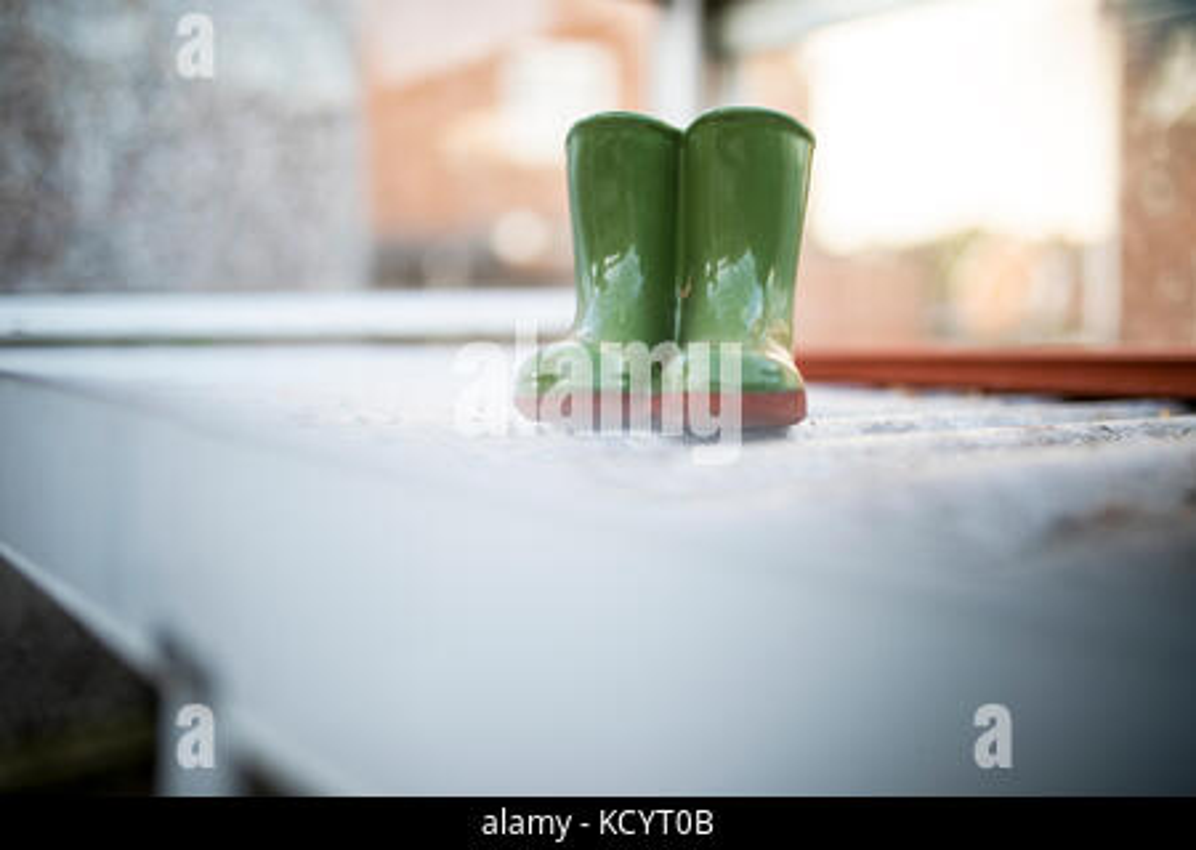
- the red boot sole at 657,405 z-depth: 21 inches
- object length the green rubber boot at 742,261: 6 inches
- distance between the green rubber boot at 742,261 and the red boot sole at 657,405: 3 inches
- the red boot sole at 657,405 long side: 5 inches
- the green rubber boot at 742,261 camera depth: 22 inches
